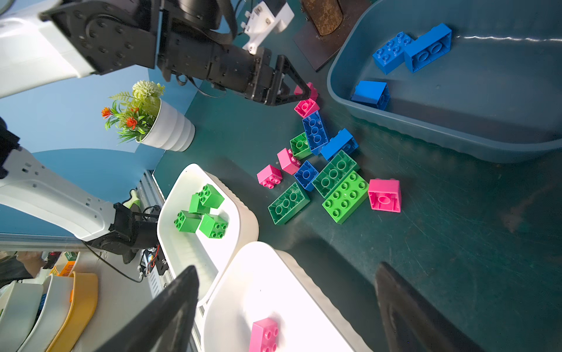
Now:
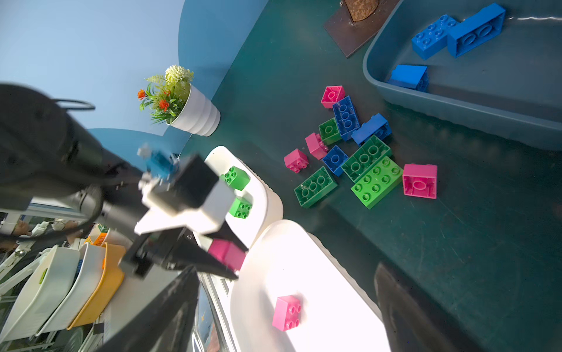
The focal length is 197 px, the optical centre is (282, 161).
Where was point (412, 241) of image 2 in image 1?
[380, 255]
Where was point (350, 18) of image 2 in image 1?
[317, 33]
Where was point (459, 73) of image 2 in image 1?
[416, 87]
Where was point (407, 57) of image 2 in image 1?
[370, 72]
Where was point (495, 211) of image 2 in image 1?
[453, 223]
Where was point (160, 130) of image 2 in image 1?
[131, 147]
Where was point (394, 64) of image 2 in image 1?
[358, 79]
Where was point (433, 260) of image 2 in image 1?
[400, 274]
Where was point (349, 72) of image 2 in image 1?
[318, 86]
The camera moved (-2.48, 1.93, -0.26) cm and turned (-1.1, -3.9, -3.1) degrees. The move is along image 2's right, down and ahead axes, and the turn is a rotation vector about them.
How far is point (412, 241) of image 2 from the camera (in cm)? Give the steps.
Same point in image 1: (380, 255)
Lens distortion: small, but non-square pixels can throw off triangulation
Depth by eye ≈ 23.2 cm
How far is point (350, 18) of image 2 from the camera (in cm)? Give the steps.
Same point in image 1: (317, 33)
Lens distortion: small, but non-square pixels can throw off triangulation
Depth by eye ≈ 40.1 cm
